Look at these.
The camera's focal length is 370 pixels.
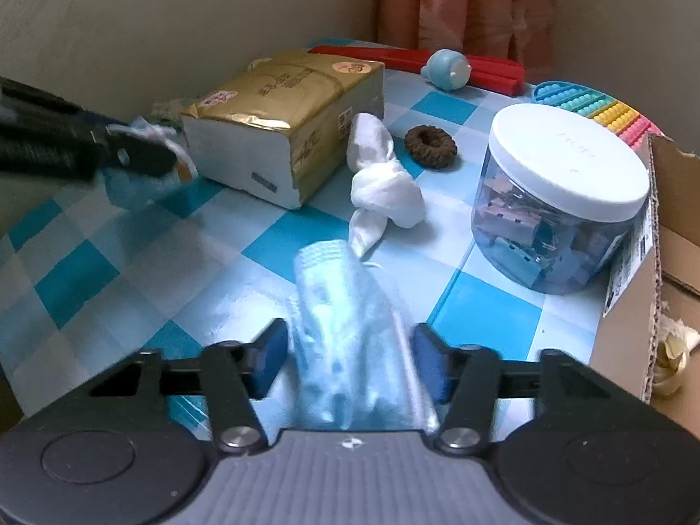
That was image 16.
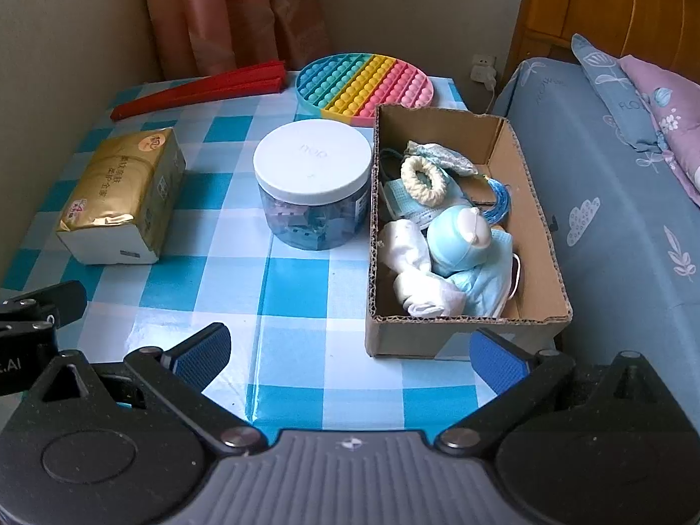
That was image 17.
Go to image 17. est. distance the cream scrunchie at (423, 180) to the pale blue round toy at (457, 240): 9 centimeters.
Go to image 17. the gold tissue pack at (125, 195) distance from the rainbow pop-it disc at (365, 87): 34 centimeters.
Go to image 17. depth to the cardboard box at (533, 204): 27 centimeters.
